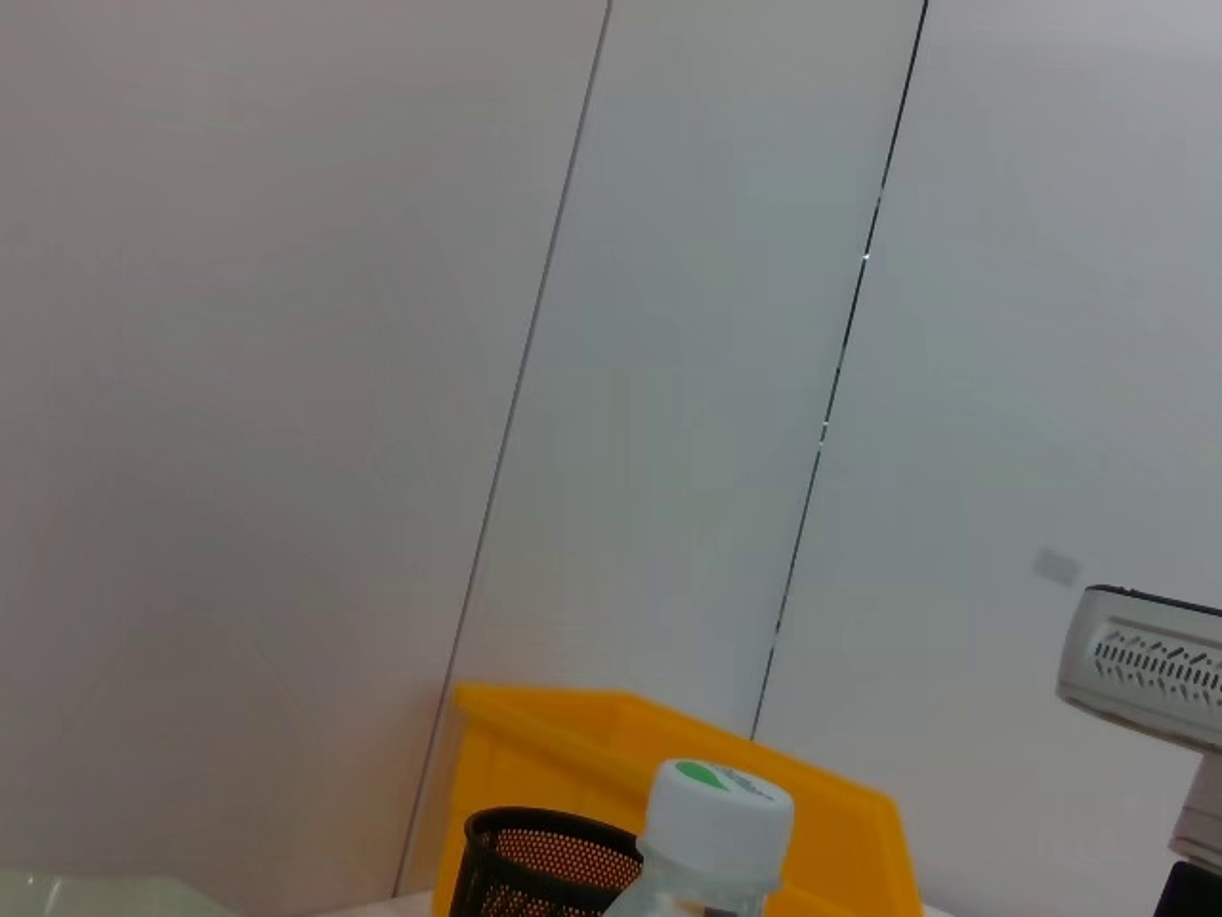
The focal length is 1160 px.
Okay, the bottle cap @ x=715, y=814 versus the bin @ x=631, y=736: which one's closer to the camera?
The bottle cap.

Estimate the bottle cap @ x=715, y=814's real width, not how big it looks in the image.
0.030m.

